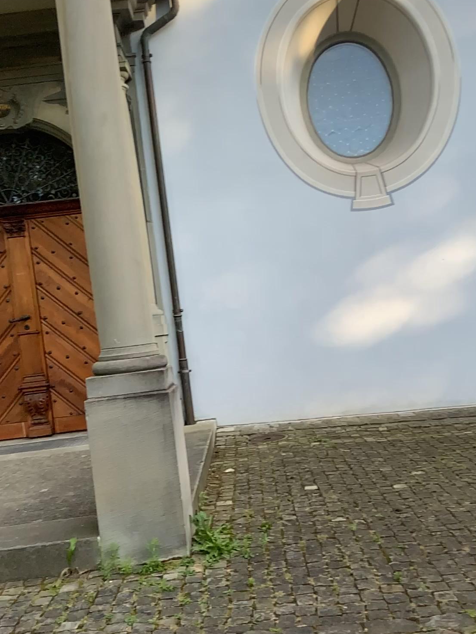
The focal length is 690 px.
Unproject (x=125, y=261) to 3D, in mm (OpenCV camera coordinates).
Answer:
(-552, -272, 3409)

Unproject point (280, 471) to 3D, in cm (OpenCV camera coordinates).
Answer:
(31, 112, 492)

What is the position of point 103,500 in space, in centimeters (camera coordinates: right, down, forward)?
(-65, 89, 330)

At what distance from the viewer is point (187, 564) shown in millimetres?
3160

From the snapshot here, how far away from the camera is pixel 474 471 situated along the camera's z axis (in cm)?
442

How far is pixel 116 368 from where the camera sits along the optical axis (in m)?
3.36

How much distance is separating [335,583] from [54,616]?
1.16 meters

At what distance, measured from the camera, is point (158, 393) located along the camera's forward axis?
3353 millimetres

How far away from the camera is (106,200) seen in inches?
133

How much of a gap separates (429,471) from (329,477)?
669 millimetres

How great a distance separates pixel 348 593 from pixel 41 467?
8.56 feet

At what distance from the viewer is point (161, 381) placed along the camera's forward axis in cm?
338

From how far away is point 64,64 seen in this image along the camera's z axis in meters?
3.42

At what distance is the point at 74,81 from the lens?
11.2 feet

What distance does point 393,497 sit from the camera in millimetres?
3982

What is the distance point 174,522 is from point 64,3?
102 inches
